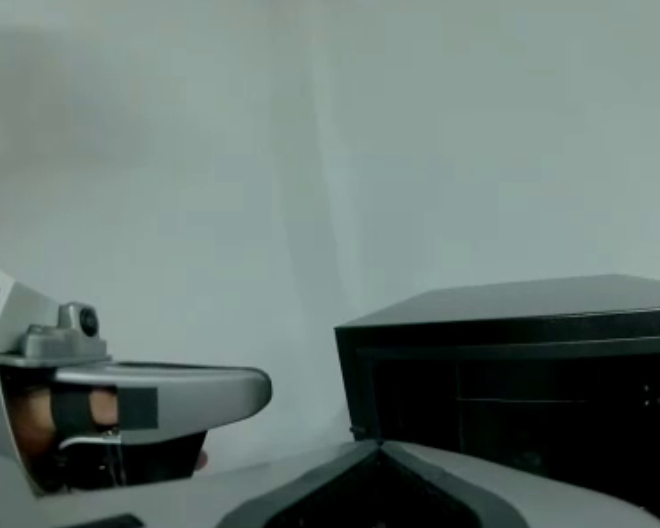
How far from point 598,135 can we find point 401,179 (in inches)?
15.99

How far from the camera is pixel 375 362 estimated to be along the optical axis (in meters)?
0.230

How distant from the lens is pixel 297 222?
26.41 inches

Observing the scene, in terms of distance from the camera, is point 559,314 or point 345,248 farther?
point 345,248

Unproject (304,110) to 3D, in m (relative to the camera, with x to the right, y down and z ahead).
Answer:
(-0.074, -0.386, 0.660)

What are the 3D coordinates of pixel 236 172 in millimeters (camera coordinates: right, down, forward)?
(-218, -214, 630)

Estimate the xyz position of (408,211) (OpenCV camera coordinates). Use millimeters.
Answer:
(167, -117, 565)

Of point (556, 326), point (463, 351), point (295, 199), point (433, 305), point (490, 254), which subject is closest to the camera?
point (556, 326)

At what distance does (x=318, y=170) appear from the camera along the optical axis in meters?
0.632

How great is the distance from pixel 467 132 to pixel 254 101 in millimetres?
543

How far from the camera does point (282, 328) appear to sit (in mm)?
645

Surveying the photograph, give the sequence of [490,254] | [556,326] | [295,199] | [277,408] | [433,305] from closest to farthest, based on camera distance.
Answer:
1. [556,326]
2. [433,305]
3. [490,254]
4. [277,408]
5. [295,199]

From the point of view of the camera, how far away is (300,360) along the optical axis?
663 millimetres

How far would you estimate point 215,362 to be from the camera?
0.501m

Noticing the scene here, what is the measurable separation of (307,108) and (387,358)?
0.650 m

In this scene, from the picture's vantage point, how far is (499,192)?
0.453m

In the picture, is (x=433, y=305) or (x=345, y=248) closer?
(x=433, y=305)

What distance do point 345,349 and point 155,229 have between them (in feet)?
1.392

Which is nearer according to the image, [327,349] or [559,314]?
[559,314]

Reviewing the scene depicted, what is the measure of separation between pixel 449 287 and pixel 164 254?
556 mm

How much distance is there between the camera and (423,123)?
538 millimetres

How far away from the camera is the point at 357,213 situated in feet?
2.096
